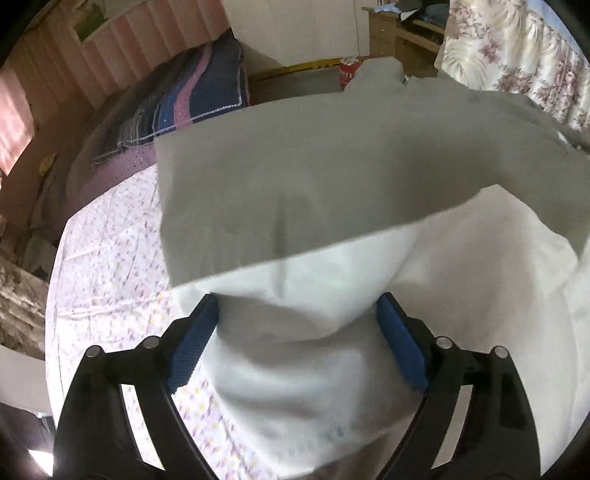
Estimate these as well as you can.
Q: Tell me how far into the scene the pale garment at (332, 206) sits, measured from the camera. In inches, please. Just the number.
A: 5.1
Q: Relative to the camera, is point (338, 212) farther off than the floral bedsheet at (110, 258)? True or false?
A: False.
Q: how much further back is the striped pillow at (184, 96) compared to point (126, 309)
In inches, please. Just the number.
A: 26.7
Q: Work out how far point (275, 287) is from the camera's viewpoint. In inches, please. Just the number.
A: 4.7
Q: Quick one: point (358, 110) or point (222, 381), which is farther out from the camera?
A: point (358, 110)
